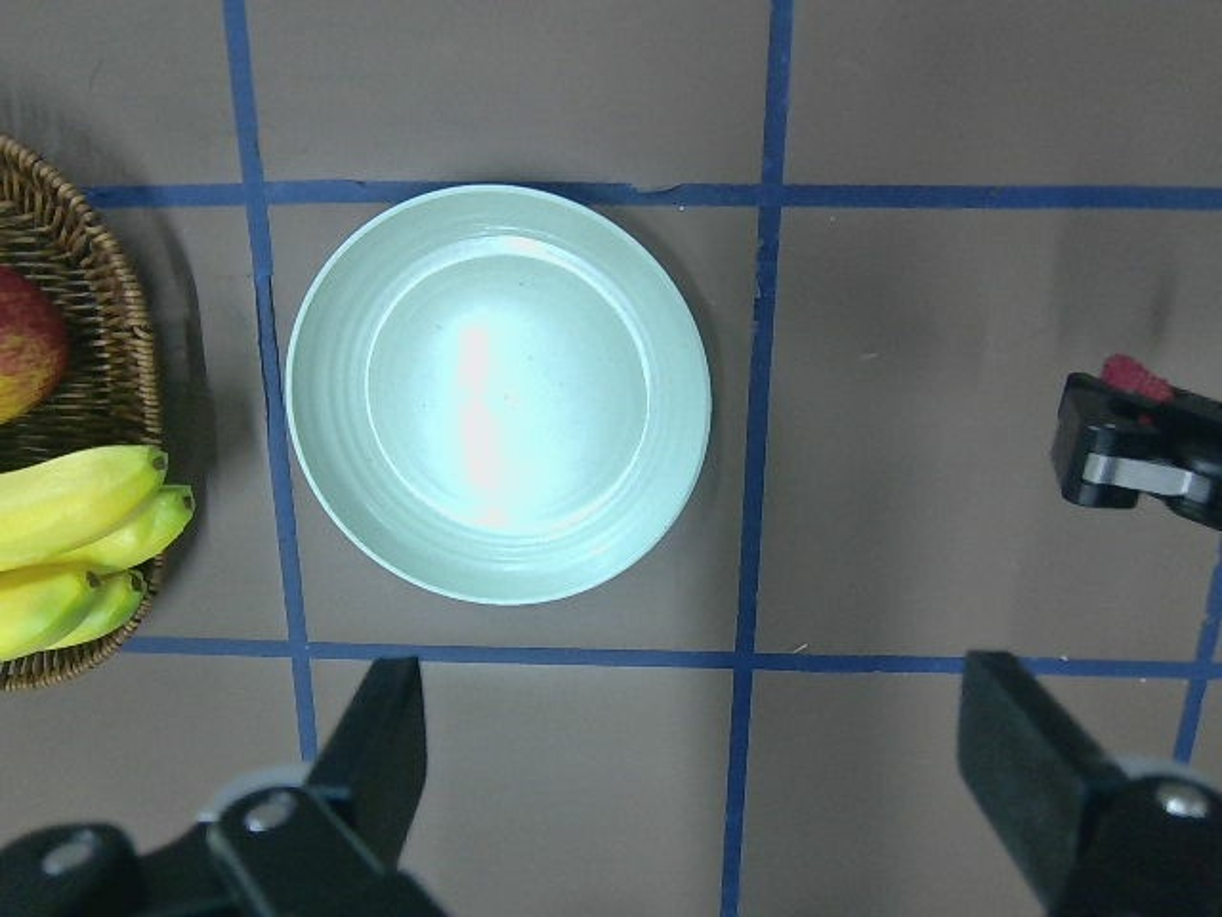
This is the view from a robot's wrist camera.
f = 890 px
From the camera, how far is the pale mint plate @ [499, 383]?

Looks like 43 cm.

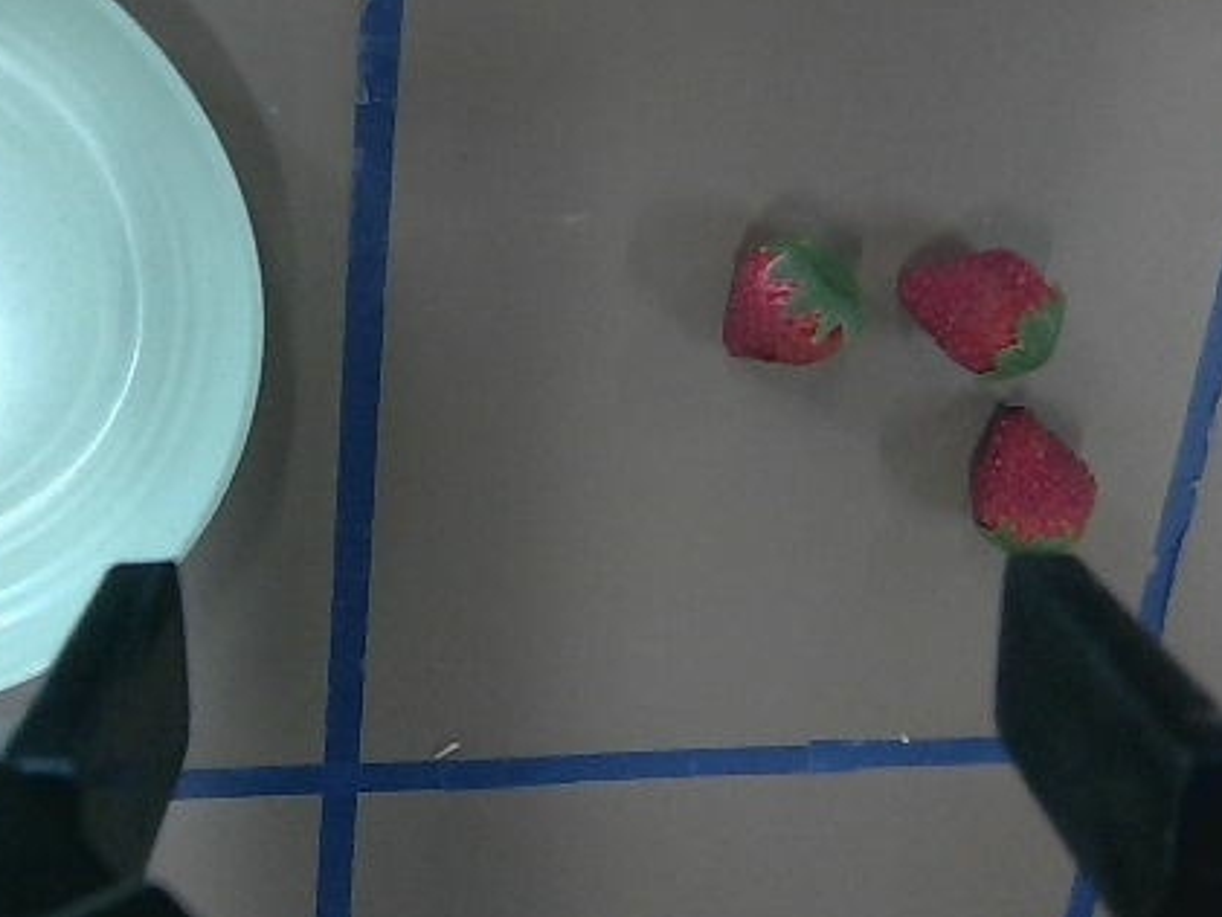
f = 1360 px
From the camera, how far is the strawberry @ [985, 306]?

Looks like 33 cm.

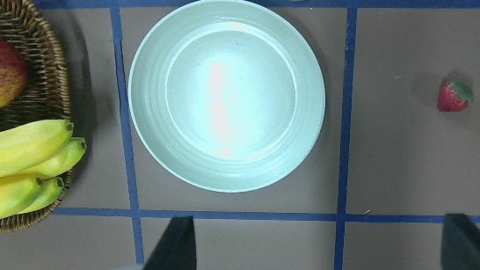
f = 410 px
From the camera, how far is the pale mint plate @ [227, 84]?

Looks like 42 cm.

